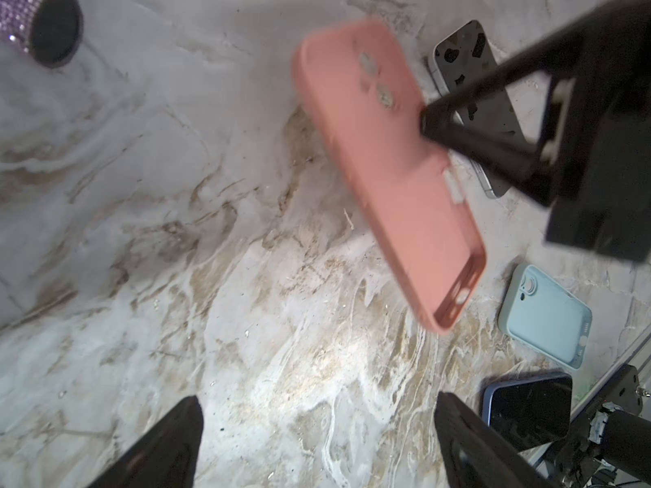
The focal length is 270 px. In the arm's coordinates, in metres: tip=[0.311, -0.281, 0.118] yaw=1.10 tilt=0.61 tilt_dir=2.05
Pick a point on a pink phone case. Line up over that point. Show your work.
Pink phone case: pixel (354, 80)
Where the gripper would land: (259, 336)
Gap right in the image ≈ 0.033 m
Gap up in the image ≈ 0.132 m
Image right, in the arm's axes = (cos(yaw), sin(yaw)) = (cos(1.10), sin(1.10)) = (0.454, 0.891)
Image up, in the arm's axes = (-sin(yaw), cos(yaw)) = (-0.891, 0.454)
Move = gap right * image right + gap up * image up = 0.033 * (0.454, 0.891) + 0.132 * (-0.891, 0.454) = (-0.103, 0.089) m
New position = tip + move = (0.311, -0.281) + (-0.103, 0.089) = (0.208, -0.192) m
Distance to move = sqrt((-0.103)^2 + 0.089^2) = 0.136 m
Lined up before the move (within 0.02 m)? 0.136 >= 0.02, so no
